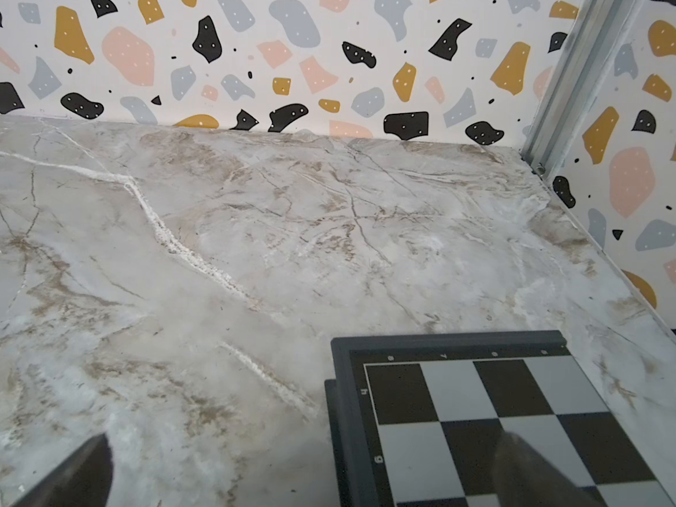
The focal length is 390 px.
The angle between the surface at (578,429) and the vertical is 88 degrees.
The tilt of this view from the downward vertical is 49 degrees.
